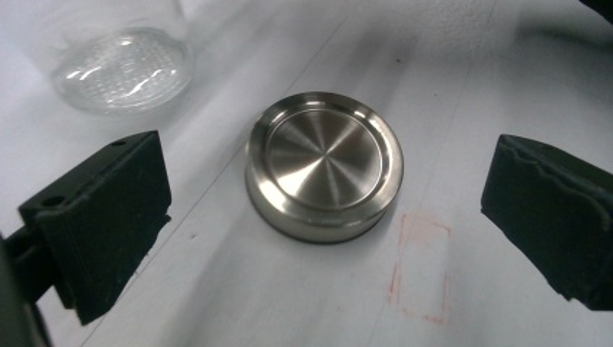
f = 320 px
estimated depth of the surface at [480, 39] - 22.7 centimetres
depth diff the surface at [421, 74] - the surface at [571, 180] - 14.1 centimetres
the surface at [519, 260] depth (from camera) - 14.6 centimetres
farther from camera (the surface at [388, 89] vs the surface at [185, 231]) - the surface at [388, 89]
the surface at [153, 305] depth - 12.1 centimetres
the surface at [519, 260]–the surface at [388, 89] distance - 11.4 centimetres
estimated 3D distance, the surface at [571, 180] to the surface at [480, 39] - 20.7 centimetres
